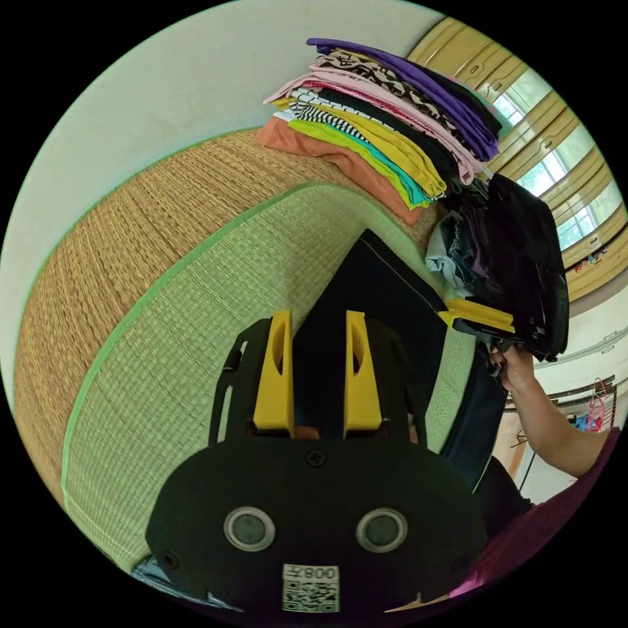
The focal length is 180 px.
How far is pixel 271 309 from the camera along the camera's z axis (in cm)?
31.8

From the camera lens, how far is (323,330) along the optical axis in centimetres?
33.4

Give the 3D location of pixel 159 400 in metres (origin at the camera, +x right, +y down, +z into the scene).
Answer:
(-0.254, 0.128, 0.215)

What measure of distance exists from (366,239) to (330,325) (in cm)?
25.5

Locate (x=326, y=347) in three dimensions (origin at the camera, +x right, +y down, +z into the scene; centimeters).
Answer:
(1.7, 4.7, 32.7)

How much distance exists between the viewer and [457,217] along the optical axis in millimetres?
512

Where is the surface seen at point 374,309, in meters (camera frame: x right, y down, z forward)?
(0.122, -0.023, 0.383)

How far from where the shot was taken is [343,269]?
384 mm

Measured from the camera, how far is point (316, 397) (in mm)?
298

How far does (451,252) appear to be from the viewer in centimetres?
47.5

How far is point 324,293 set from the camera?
35.5 cm

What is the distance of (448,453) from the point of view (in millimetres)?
344

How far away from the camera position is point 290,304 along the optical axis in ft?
1.092
